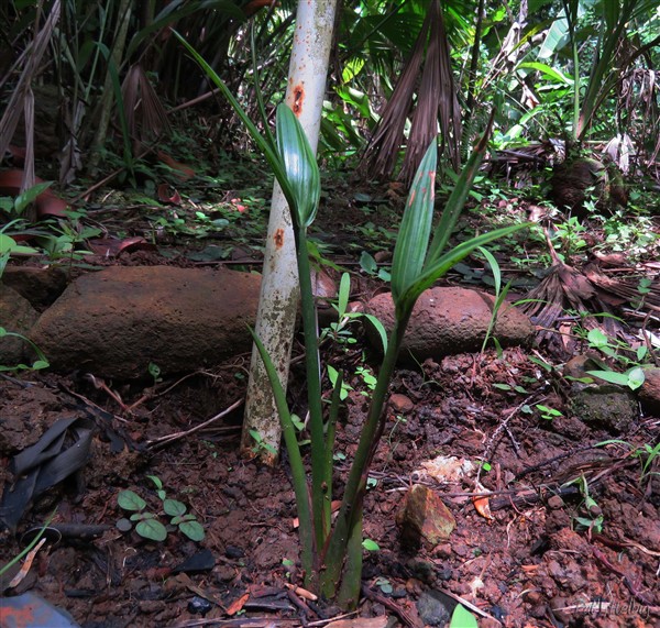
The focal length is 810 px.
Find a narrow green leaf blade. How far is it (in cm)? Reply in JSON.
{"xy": [415, 226], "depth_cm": 60.0}
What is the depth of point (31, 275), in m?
0.93
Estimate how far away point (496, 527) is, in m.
0.80
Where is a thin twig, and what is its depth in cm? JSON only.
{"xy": [191, 430], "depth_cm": 84.7}
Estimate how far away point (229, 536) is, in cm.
75.8
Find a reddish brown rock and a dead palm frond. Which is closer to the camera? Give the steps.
Reddish brown rock: pixel (147, 321), depth ~ 88.3 cm
Dead palm frond: pixel (564, 297), depth ~ 108.0 cm
Depths: 88.3 < 108.0
Answer: reddish brown rock
